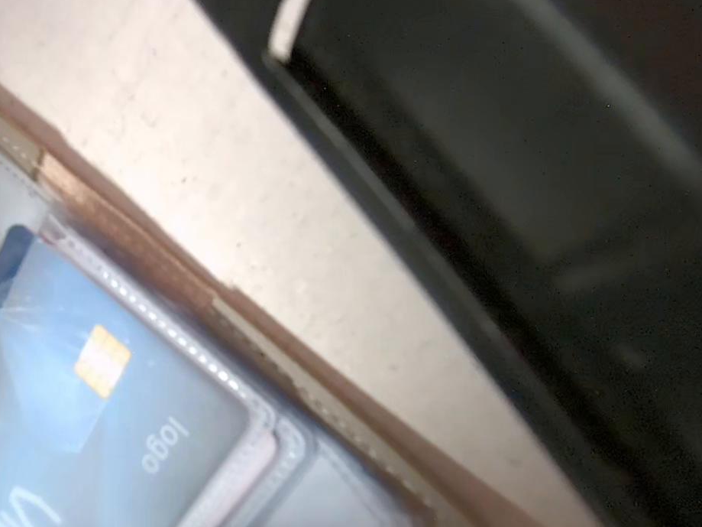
Based on this photo, what's the distance between the blue card seen at column 76, row 468 and the spot at pixel column 134, row 255?
Looks like 1.6 inches.

How far is the blue card seen at column 76, row 468 from where the picture was taken?
Its depth is about 3.3 inches.

dist the spot at pixel column 237, row 385 to the spot at pixel column 53, row 52?
Looks like 2.7 inches.

I need the actual distance from the spot at pixel column 27, row 60 to the spot at pixel column 430, row 446, not the on-screen one.
Just about 3.8 inches.

please estimate depth for the spot at pixel column 134, row 255
The depth is 3.5 inches.

Check: the spot at pixel column 202, row 210 nearer than 2 inches to camera?
No

Depth estimate for the spot at pixel column 237, row 385, please.
Roughly 3.2 inches from the viewpoint.

